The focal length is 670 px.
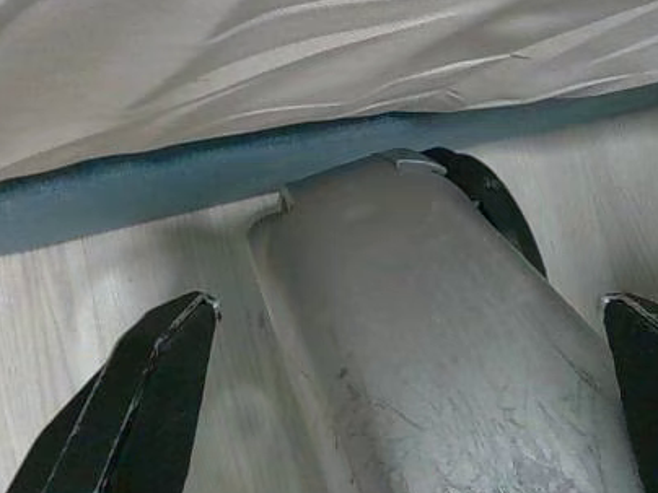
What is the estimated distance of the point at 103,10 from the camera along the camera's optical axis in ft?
0.425

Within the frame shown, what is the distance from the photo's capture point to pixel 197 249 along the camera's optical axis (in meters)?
0.505

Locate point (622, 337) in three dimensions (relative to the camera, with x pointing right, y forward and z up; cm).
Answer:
(4.8, 10.6, -1.5)

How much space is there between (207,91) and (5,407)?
0.403 m

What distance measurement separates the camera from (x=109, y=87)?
0.547 ft

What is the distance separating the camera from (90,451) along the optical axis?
75 millimetres

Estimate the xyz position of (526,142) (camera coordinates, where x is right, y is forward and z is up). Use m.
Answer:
(0.167, 0.546, 0.088)

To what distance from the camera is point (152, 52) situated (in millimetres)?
153

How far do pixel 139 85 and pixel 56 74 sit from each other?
0.023 meters

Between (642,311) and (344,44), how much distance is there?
11.1 cm

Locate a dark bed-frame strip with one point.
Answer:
(77,212)

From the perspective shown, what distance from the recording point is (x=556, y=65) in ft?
0.741

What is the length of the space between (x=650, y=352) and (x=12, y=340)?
0.496 metres

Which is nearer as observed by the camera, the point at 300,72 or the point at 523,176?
the point at 300,72

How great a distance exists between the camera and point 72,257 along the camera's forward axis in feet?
1.655

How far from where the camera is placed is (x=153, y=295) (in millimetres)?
505

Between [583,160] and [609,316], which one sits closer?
[609,316]

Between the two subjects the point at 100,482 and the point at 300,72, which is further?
the point at 300,72
